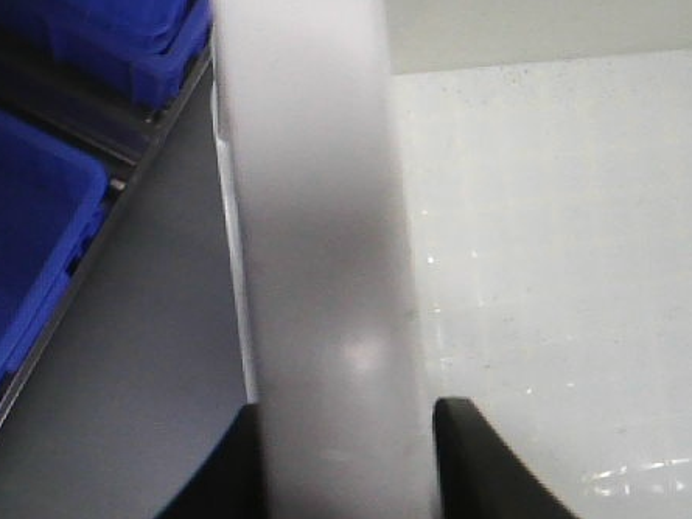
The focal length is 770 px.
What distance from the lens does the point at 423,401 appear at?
8.8 centimetres

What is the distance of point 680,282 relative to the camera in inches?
11.80

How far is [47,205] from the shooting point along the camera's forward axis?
991 mm

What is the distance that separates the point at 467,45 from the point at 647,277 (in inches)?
4.55

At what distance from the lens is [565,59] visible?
0.298 m

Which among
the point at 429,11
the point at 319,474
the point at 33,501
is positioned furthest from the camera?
the point at 33,501

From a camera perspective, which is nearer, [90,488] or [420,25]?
[420,25]

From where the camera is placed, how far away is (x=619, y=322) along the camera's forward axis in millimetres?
297

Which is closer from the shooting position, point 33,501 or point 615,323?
point 615,323

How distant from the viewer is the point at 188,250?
1072 millimetres

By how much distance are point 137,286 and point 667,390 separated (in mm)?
864

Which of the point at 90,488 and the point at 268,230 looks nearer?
the point at 268,230

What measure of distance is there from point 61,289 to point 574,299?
0.620 meters

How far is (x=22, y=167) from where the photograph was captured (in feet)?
3.069

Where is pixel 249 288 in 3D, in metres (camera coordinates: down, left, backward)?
(0.003, 0.011, -0.088)

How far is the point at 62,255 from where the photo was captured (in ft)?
2.499

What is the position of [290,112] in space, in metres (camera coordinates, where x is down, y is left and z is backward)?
(-0.017, 0.006, -0.088)

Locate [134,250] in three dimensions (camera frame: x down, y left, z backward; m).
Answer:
(-0.012, 0.289, -1.058)

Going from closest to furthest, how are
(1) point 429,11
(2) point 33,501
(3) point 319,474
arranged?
(3) point 319,474 < (1) point 429,11 < (2) point 33,501

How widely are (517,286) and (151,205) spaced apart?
0.849 m

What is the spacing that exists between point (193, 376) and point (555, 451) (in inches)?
32.25

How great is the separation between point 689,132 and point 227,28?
0.883 feet

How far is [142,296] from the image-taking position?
1054 mm
